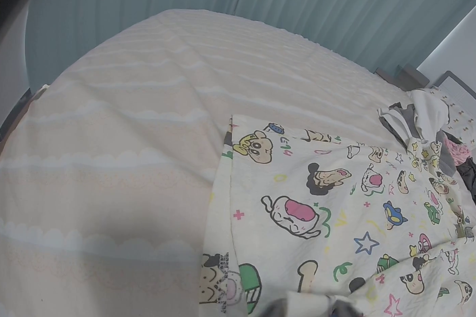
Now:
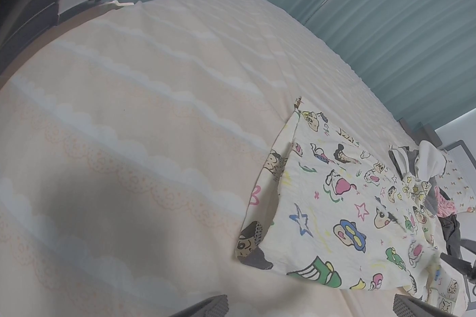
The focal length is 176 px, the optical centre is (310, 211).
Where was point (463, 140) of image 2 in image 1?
[450, 69]
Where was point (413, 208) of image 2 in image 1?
[430, 180]
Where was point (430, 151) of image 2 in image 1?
[427, 102]
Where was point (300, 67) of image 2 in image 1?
[230, 67]
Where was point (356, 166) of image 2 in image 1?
[345, 184]
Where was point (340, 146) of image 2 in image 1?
[312, 166]
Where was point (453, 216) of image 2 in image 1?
[469, 160]
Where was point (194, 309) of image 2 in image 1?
on the gripper
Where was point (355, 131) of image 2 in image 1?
[330, 117]
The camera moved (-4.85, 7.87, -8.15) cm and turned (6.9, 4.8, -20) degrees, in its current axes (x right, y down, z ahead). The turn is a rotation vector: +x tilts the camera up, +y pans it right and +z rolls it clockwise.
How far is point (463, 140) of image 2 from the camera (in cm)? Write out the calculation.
In image 1: (450, 69)
Lens distortion: too large to triangulate
Depth by eye ≈ 133.9 cm
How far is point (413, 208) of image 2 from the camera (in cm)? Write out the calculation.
In image 1: (430, 180)
Lens distortion: too large to triangulate
Depth by eye ≈ 48.0 cm
